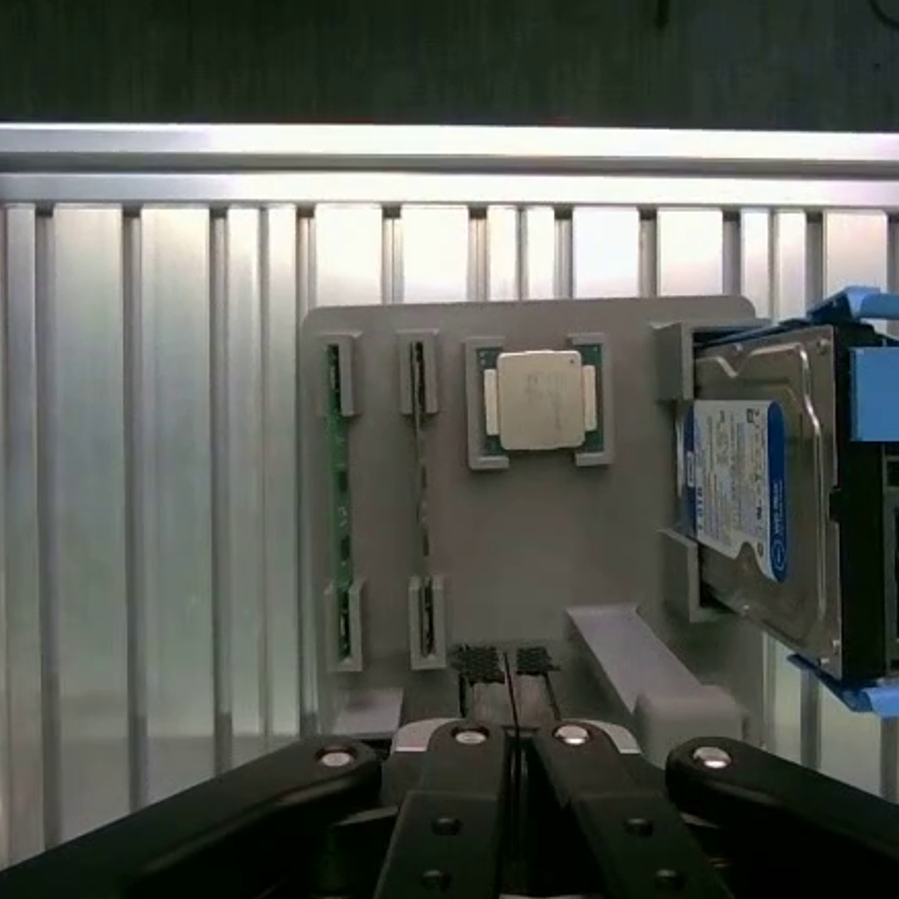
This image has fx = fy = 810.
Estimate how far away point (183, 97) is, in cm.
119.3
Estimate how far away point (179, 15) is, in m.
1.20
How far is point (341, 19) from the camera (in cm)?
120.7
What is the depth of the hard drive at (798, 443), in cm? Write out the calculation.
True span ≈ 10.3 cm
Opposite edges: (792, 649), (803, 321)
Span in the image = √((803 - 792)² + (649 - 321)²) = 328 px
Depth = focal length × true span / span in the image = 810 × 10.3 / 328 = 25.4 cm
